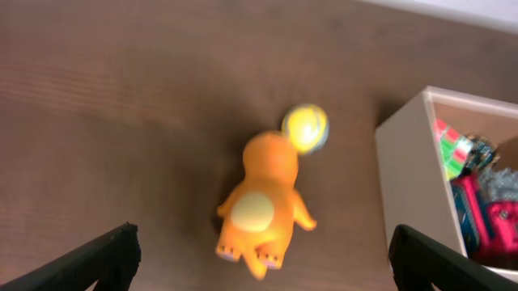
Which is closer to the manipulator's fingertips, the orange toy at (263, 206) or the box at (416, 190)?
the orange toy
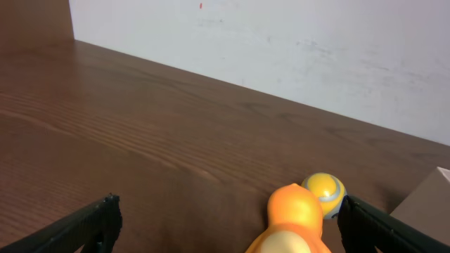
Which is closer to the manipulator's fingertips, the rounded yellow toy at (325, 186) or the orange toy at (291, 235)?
the orange toy
